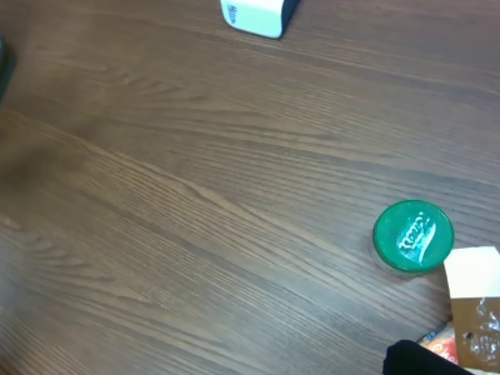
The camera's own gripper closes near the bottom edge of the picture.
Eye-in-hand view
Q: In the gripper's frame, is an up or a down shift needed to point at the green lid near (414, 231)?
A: down
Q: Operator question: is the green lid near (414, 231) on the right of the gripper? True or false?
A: true
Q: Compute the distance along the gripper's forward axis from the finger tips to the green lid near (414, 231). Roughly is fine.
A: approx. 10 inches
